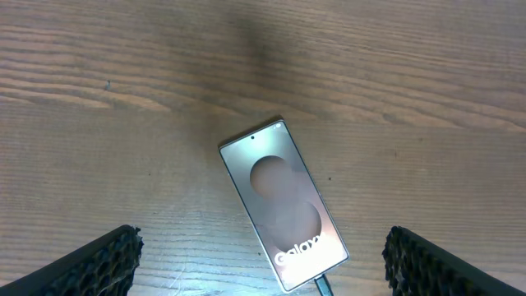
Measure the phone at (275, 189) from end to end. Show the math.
Real size ~ 16.2 cm
Edges: (248, 132), (317, 275)
Size in the image = sqrt((317 - 248)**2 + (275 - 132)**2) = 159 px
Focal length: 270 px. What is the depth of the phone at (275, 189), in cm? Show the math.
Depth = focal length * real size / size in the image = 270 * 16.2 / 159 = 27.5 cm
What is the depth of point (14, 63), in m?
0.266
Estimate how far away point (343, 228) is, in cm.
28.8
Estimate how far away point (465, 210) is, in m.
0.309
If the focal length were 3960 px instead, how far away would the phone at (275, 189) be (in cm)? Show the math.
Depth = focal length * real size / size in the image = 3960 * 16.2 / 159 = 403.5 cm
